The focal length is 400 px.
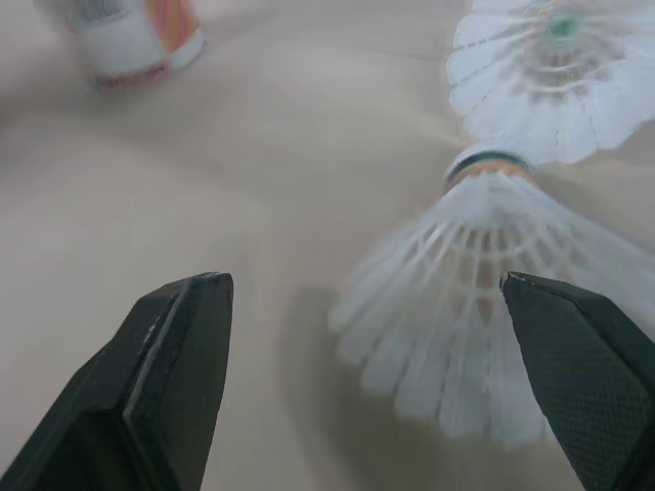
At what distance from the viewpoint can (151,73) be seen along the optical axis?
222 mm

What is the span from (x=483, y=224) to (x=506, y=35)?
94 millimetres

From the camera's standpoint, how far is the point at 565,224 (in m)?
0.12

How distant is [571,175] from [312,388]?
0.363 feet

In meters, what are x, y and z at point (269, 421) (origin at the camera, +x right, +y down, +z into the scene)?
(-0.015, 0.044, 0.100)

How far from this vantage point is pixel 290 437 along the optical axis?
0.10 metres

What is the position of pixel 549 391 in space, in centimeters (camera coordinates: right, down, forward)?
(4.4, 2.8, 7.9)

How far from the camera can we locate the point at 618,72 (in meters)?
0.14

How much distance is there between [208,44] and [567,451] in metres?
0.27

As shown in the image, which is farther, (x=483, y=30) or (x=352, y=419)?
(x=483, y=30)

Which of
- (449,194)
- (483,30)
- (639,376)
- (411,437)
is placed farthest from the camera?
(483,30)

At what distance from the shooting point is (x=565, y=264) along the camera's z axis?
0.11 metres

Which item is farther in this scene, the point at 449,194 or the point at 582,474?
the point at 449,194

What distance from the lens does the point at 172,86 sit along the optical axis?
22.7 centimetres

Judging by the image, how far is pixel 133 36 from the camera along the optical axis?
8.10 inches

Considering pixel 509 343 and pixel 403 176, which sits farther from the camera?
pixel 403 176

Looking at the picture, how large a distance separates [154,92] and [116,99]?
2.4 centimetres

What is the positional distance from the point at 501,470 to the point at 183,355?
0.233 ft

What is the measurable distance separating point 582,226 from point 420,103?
8.4 cm

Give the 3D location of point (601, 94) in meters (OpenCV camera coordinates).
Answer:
(0.098, -0.056, 0.141)

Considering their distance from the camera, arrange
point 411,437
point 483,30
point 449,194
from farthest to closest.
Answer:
point 483,30
point 449,194
point 411,437

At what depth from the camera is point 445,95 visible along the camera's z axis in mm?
168

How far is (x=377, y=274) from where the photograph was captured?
12.5cm
